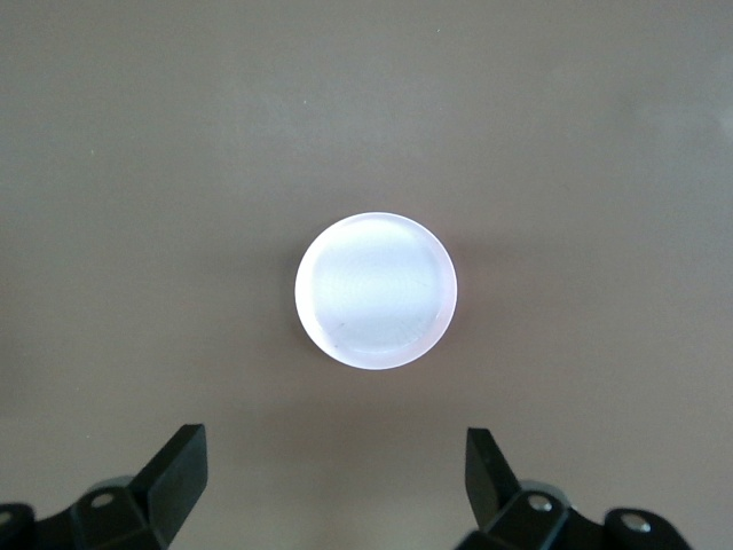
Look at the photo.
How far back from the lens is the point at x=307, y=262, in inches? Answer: Close to 19.9 inches.
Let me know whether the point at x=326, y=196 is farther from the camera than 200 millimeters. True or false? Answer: true
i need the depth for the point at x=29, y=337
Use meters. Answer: It's 0.529 meters away.
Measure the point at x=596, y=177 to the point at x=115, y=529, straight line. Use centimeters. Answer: About 54.2 centimeters apart.
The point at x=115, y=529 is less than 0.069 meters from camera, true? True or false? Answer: false
